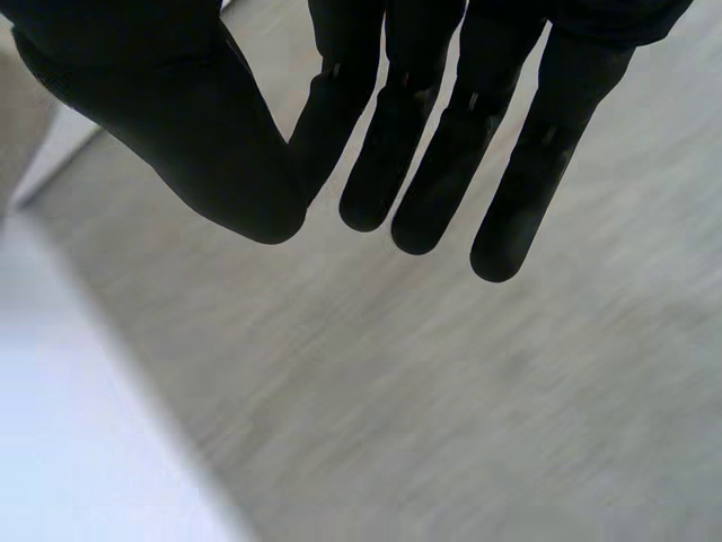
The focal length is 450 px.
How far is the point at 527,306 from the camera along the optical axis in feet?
1.826

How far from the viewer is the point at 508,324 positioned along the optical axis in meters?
0.555

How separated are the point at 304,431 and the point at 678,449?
0.430m

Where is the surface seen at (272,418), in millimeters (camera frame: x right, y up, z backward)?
(-112, -200, -589)

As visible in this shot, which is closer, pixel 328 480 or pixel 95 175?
pixel 328 480

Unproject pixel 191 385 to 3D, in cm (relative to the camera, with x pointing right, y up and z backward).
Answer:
(-23.5, -16.8, -62.8)

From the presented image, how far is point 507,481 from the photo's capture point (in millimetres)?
508

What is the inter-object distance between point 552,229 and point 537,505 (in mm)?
330

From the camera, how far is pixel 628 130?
58.8cm

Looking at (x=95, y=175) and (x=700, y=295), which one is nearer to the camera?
(x=700, y=295)

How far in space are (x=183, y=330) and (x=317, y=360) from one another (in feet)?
0.702

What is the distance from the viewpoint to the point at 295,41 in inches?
30.03

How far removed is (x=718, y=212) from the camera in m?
0.536

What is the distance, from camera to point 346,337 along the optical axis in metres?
0.598

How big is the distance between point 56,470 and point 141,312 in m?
0.306

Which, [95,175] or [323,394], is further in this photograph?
[95,175]

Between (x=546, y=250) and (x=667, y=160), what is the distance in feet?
0.632

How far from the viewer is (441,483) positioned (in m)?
0.522

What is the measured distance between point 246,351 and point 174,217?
261 mm

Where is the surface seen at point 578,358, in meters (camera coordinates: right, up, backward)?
(0.264, -0.109, -0.527)

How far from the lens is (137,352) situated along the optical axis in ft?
2.163
